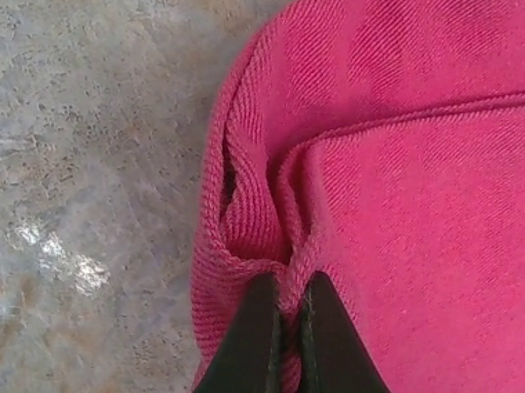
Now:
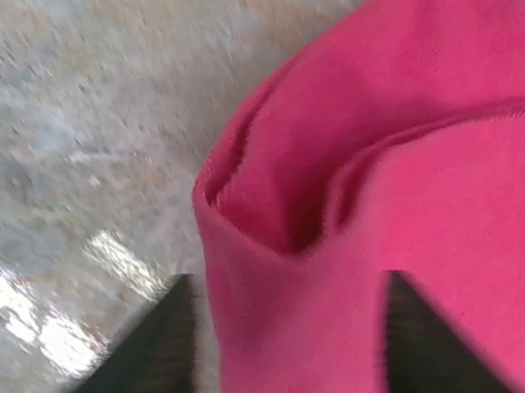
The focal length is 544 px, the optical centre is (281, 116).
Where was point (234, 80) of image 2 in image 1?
[158, 53]
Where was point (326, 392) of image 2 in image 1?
out of view
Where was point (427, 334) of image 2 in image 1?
on the gripper
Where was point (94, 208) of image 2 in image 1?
out of view
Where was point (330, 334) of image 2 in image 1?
hidden
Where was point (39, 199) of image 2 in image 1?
out of view
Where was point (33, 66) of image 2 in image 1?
out of view
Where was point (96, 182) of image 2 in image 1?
out of view
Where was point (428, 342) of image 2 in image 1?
on the gripper
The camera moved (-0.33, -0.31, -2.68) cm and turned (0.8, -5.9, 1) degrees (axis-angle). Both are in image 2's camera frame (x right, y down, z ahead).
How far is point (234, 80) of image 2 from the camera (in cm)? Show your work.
Same point in image 1: (158, 53)
Lens distortion: small
With the camera's turn undone = (158, 53) rotated by (-0.8, 5.9, -1) degrees = (215, 63)
Parallax in x = 215 - 234 = -19 px
Pixels from centre = 215 - 281 = -66 px
Depth = (focal length * move right - pixels from centre * move ahead) / parallax = (544 * (-0.33) - (-66) * (-2.68)) / (-19) = (-179.52 - 176.88) / (-19) = -356.4 / (-19) = 18.8 cm
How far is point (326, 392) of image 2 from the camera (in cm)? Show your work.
Same point in image 1: out of view, so can't triangulate
Depth ≈ 18.4 cm
